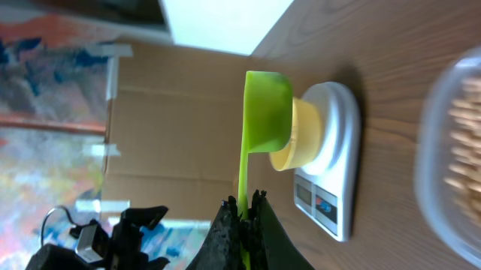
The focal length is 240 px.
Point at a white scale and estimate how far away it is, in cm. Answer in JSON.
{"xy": [325, 179], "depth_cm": 35.6}
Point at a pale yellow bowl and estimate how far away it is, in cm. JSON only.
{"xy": [297, 154], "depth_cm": 33.1}
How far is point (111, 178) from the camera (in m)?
1.09
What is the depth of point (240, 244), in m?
0.07
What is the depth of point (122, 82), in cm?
107.7
